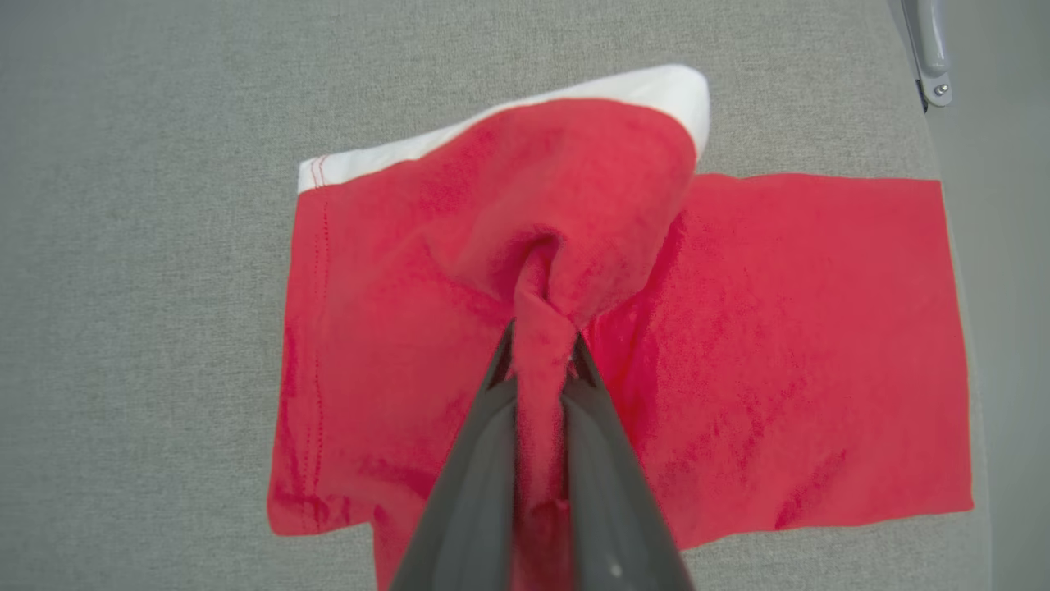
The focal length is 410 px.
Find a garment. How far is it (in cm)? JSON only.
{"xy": [752, 292], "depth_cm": 19.1}
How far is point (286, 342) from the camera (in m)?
0.192
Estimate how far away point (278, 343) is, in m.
0.204
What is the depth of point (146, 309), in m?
0.207
